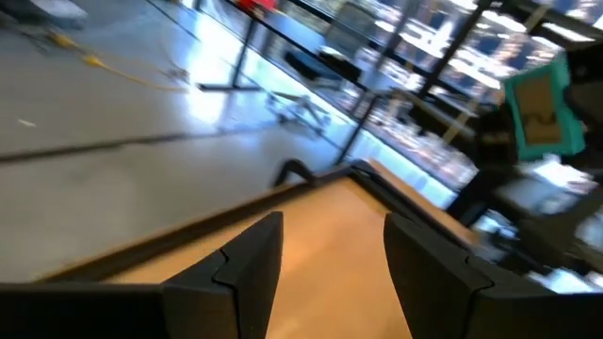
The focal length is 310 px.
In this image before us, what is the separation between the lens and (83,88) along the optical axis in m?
2.007

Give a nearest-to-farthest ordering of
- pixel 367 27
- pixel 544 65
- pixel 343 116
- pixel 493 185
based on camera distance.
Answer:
pixel 544 65 → pixel 493 185 → pixel 367 27 → pixel 343 116

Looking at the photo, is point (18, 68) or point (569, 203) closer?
point (569, 203)

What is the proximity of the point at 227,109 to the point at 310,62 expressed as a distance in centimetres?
83.2

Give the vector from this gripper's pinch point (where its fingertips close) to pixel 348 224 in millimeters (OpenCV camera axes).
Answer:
(70, 77, 451)

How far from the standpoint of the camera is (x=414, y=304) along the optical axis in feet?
0.269

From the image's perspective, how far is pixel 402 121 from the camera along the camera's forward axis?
113.1cm

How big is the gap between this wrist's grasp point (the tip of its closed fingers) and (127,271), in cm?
30.9

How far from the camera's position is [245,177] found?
1.982m

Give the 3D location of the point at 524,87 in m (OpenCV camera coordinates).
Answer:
(0.163, -0.063, 0.223)

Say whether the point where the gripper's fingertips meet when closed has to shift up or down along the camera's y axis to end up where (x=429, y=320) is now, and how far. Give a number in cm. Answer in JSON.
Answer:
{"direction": "down", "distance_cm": 1.7}

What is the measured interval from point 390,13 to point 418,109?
9.002ft

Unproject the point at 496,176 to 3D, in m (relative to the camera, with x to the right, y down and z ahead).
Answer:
(0.558, 0.012, 0.880)

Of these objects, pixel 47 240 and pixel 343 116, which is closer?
pixel 47 240

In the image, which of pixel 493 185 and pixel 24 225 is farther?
pixel 24 225

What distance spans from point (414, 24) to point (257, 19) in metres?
1.859

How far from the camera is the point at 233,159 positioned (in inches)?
82.08

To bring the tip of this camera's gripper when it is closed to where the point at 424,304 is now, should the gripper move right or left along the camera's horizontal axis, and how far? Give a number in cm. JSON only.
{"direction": "right", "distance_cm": 2.0}

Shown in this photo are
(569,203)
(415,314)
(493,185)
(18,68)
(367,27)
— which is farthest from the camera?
(367,27)

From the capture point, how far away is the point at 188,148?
1.984 m

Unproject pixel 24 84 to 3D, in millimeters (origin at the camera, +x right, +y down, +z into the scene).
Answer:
(-1670, -528, 1805)

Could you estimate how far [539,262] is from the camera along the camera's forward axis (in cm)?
51.0

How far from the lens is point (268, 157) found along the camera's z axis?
2.292 m

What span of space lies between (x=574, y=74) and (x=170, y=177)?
5.699ft

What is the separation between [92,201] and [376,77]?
1.861 m

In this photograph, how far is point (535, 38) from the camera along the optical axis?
935 mm

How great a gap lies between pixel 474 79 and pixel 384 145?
1.131 meters
